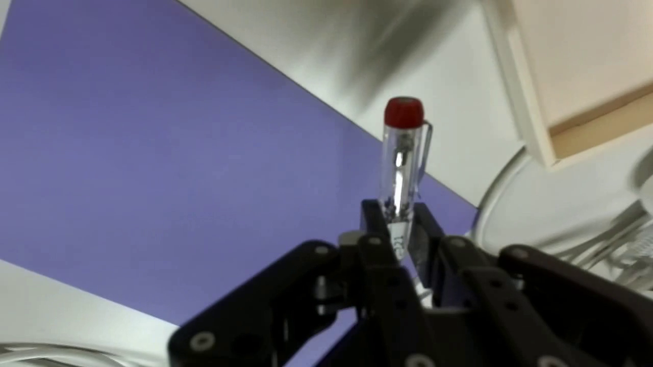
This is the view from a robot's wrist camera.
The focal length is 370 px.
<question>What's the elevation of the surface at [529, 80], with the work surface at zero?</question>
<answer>2.0 centimeters</answer>
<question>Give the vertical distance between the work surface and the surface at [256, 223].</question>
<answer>0.0 centimeters</answer>
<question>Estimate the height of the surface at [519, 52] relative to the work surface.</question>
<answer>1.5 centimeters</answer>
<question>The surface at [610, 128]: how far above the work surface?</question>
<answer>2.2 centimeters</answer>
